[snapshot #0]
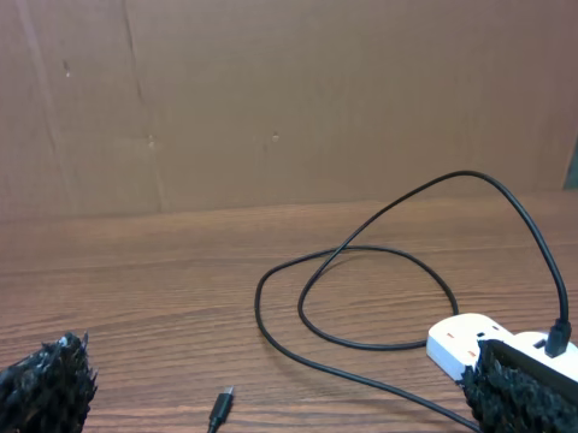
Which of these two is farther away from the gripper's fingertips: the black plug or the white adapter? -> the white adapter
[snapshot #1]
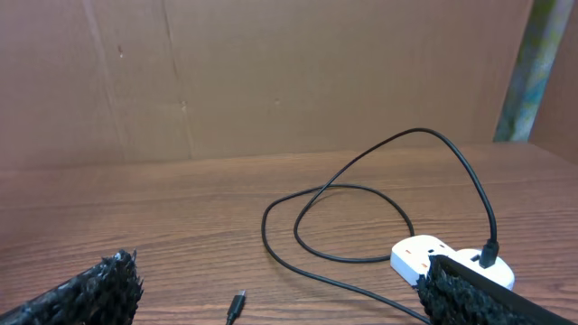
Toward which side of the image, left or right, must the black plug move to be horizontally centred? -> left
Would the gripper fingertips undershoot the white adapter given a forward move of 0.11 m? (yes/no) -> yes
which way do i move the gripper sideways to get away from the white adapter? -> left
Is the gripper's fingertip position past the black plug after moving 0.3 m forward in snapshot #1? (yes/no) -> yes
